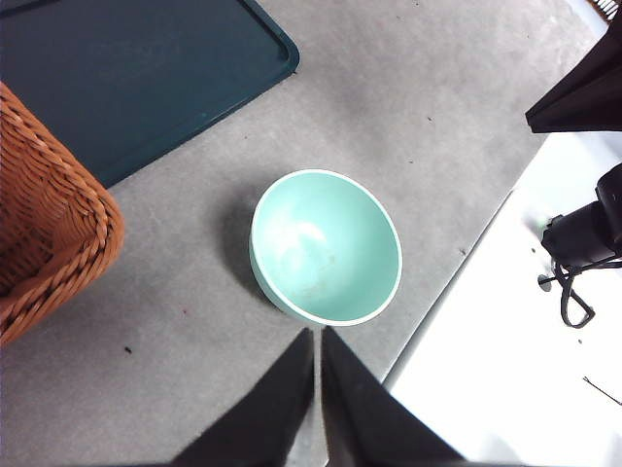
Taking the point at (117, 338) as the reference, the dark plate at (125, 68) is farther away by 71 mm.
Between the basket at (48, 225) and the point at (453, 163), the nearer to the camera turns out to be the basket at (48, 225).
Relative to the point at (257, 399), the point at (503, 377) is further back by 327 mm.
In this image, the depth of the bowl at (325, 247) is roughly 373 mm.
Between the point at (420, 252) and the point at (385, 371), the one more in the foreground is the point at (385, 371).
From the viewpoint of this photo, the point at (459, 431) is 370 mm away.
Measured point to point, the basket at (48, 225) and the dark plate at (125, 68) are 153 mm apart.
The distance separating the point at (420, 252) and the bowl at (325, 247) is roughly 106 mm.
